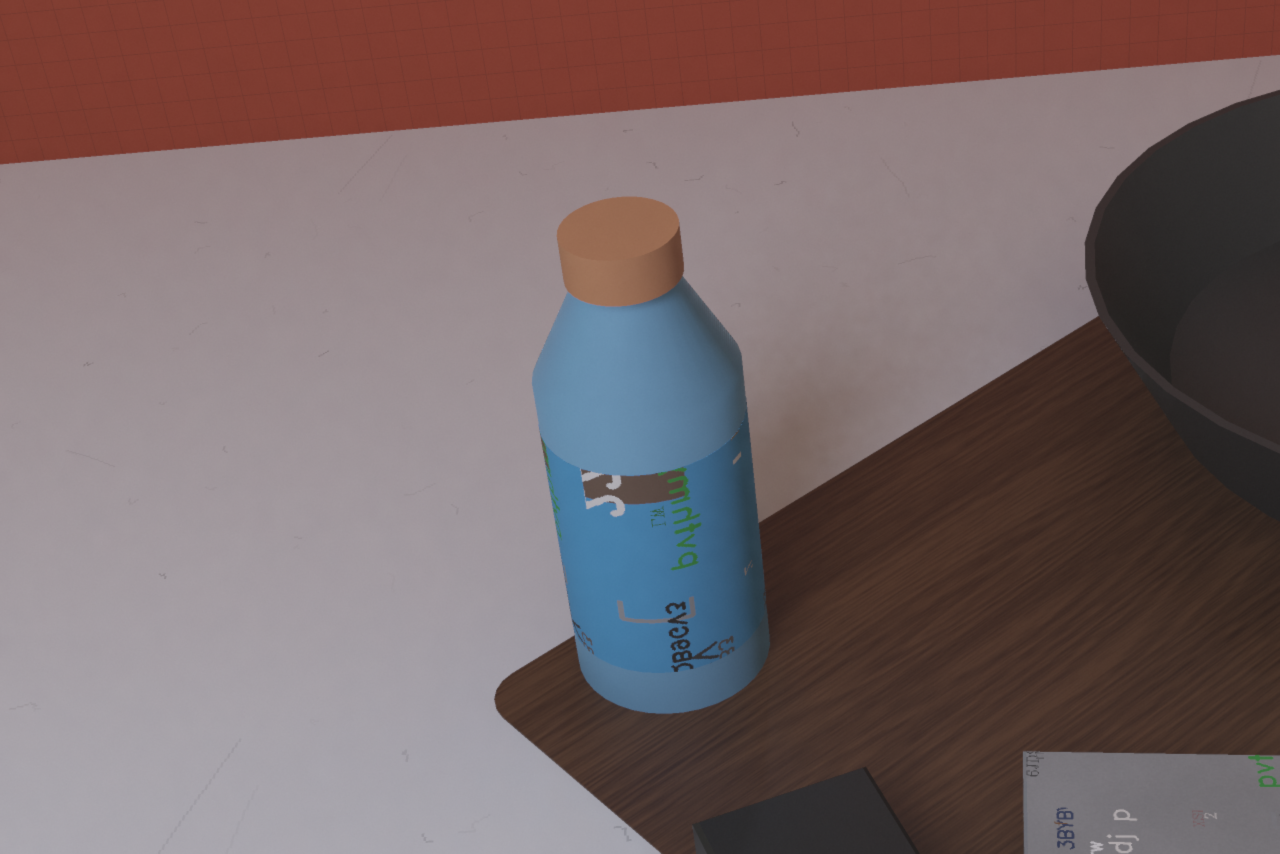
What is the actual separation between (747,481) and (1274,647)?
0.493ft

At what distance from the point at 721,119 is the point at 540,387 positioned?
0.336m

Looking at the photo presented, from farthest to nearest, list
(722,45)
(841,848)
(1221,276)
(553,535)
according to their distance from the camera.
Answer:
(722,45) > (1221,276) > (553,535) > (841,848)

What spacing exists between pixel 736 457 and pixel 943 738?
0.306ft

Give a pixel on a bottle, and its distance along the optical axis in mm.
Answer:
(650,468), 529 mm

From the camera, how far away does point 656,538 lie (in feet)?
1.778

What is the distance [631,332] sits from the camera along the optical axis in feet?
1.701

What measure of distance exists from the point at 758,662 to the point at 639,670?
36 millimetres

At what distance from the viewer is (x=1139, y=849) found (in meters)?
0.483

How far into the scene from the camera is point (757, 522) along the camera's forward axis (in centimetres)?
56.9

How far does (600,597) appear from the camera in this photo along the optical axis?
56.0 centimetres

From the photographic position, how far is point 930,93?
84.7 cm

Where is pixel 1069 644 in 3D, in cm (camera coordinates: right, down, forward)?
(11.7, 5.9, 58.3)

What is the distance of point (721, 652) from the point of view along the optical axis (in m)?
0.570

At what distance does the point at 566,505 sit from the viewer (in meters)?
0.549

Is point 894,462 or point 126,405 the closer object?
point 894,462

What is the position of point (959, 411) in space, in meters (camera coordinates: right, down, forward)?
(0.101, -0.005, 0.674)

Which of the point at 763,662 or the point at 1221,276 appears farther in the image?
the point at 1221,276
